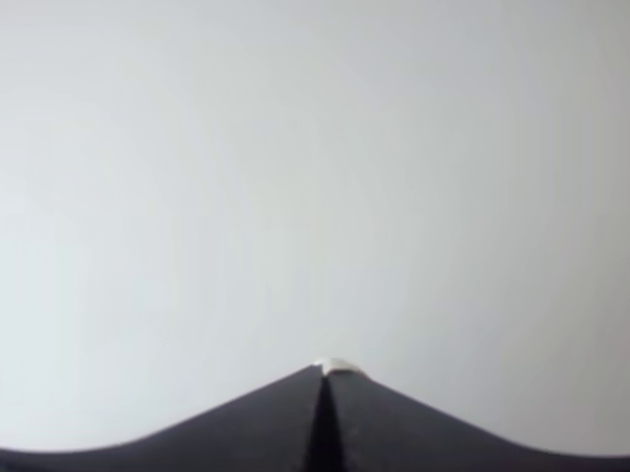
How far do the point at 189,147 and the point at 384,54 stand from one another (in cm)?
24.0

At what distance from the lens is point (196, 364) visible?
1.844 ft

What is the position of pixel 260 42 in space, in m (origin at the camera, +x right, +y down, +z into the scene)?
(-0.060, -0.215, 0.537)

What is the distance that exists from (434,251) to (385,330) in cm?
10.6

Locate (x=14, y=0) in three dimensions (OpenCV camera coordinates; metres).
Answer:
(-0.376, -0.296, 0.511)

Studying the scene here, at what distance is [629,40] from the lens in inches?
22.19

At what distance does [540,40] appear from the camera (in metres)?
0.556

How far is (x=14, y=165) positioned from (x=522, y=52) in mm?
622

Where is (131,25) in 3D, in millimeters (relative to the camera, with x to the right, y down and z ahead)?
(-210, -241, 525)

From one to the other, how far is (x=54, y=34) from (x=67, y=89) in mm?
75

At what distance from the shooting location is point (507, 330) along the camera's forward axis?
0.585 m

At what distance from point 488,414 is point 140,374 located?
427mm

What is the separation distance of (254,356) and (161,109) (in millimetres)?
296

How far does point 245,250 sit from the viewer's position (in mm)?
555

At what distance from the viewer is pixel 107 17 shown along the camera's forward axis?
52.2 cm

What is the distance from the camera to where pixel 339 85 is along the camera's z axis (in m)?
0.547

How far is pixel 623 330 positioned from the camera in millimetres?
597

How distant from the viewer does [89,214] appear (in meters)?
0.540
